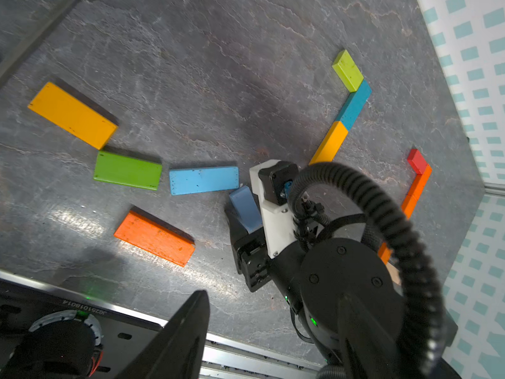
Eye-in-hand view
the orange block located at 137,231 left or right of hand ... left
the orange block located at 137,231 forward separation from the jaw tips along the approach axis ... 14 cm
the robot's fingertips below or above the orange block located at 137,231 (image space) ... below
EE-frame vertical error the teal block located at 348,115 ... up 2 cm
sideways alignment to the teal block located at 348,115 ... right 14 cm
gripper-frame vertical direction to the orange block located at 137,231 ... down
